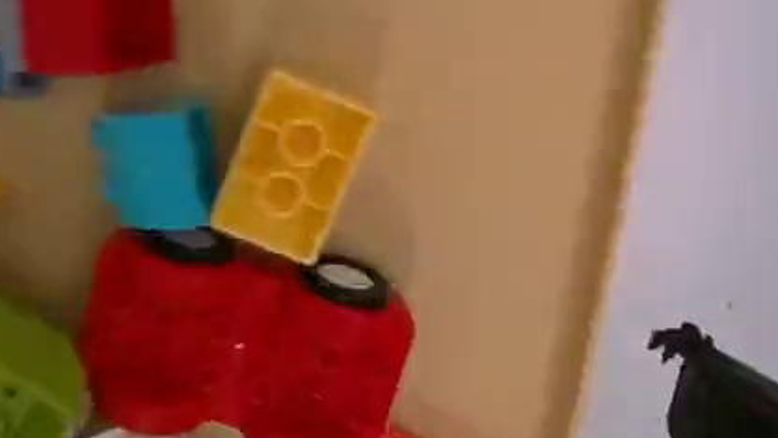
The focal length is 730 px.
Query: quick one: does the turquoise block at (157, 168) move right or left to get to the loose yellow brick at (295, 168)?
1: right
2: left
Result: 1
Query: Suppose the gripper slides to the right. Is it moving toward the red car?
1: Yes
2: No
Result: 2
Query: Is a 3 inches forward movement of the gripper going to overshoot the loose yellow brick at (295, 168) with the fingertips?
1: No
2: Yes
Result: 1
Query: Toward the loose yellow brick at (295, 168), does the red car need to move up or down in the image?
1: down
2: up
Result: 2
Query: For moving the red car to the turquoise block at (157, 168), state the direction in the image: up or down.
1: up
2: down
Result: 1
